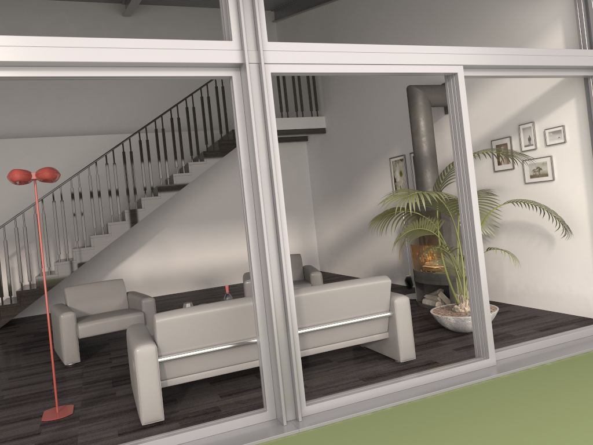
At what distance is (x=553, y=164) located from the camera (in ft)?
16.5

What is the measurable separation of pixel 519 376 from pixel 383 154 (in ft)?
15.7

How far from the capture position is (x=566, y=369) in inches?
140

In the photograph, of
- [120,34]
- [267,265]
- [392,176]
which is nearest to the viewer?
[267,265]

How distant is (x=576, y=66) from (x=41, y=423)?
4896 millimetres

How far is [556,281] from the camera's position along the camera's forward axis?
16.8 ft

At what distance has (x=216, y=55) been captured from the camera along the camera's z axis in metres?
3.08

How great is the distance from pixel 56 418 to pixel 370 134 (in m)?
6.00

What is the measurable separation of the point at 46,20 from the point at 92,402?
844 cm

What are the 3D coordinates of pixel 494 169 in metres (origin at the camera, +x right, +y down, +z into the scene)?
(2.21, -0.37, 5.73)

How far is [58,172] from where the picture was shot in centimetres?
376

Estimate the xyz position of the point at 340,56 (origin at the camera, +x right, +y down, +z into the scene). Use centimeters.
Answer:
(29, -96, 338)

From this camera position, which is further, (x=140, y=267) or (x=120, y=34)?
(x=120, y=34)

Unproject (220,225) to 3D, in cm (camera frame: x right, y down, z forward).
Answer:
(-145, 44, 988)

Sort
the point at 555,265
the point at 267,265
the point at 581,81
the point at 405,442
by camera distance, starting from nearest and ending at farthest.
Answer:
the point at 405,442 → the point at 267,265 → the point at 581,81 → the point at 555,265

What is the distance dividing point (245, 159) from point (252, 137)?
6.2 inches

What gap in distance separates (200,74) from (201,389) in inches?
93.3

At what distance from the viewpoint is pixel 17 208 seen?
8.62 meters

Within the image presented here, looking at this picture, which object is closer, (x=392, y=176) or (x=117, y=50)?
(x=117, y=50)

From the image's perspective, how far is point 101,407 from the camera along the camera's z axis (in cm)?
379

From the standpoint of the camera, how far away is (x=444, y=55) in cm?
369

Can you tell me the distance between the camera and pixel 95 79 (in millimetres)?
2952

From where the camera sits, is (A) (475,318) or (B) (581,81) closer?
(A) (475,318)
